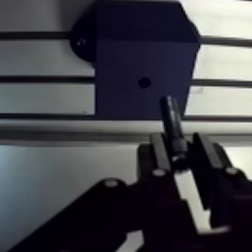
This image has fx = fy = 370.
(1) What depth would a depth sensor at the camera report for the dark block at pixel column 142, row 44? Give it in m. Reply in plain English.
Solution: The dark block at pixel column 142, row 44 lies at roughly 0.252 m from the camera.
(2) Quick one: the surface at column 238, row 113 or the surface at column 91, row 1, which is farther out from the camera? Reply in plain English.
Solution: From the camera's viewpoint, the farther of the surface at column 91, row 1 and the surface at column 238, row 113 is the surface at column 238, row 113.
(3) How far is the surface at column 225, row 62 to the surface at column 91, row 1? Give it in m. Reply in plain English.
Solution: Taking depth into account, the surface at column 225, row 62 and the surface at column 91, row 1 are 0.146 m apart.
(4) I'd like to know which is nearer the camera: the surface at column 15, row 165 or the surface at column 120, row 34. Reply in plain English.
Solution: From the camera's viewpoint, the closer of the surface at column 15, row 165 and the surface at column 120, row 34 is the surface at column 120, row 34.
